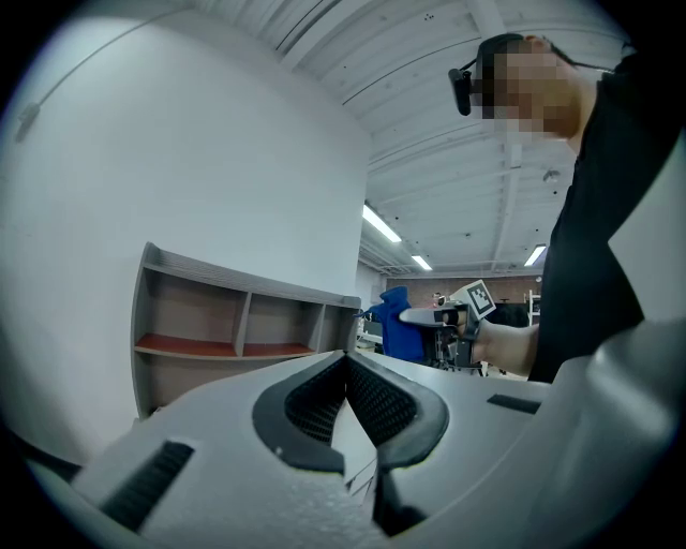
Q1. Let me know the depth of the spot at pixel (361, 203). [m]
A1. Roughly 1.161 meters from the viewpoint.

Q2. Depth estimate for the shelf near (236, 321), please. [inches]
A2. I'd estimate 19.2 inches.

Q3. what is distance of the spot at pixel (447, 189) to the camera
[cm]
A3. The camera is 187.4 centimeters from the spot at pixel (447, 189).

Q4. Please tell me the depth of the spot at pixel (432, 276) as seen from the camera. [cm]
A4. I'd say 483.7 centimeters.

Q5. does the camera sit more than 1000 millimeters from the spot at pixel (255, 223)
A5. nope

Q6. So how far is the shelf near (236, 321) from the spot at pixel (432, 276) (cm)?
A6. I get 541.7 centimeters.

